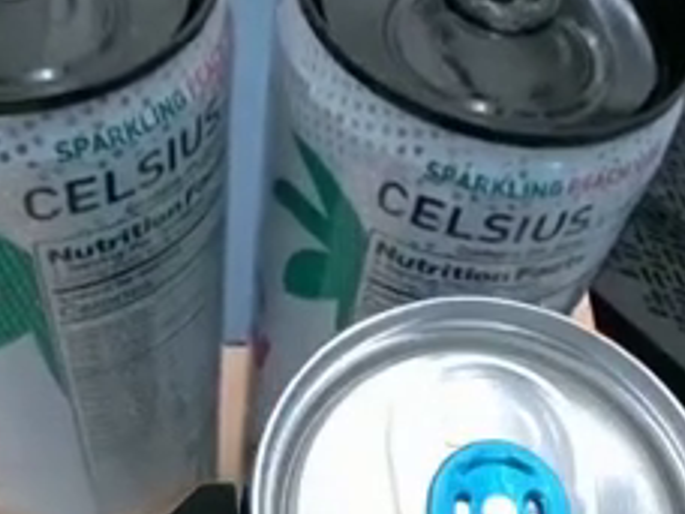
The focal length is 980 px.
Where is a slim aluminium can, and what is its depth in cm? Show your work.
Pixel: (488, 10)
Edges: (269, 141), (653, 173)
Size in the image = √((653 - 269)² + (173 - 141)²) = 385 px
Actual size ≈ 5.0 cm
Distance = focal length · actual size / size in the image = 980 · 5.0 / 385 = 12.7 cm
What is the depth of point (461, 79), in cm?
11.5
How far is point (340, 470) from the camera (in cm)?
10.3
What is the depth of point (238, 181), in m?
0.349
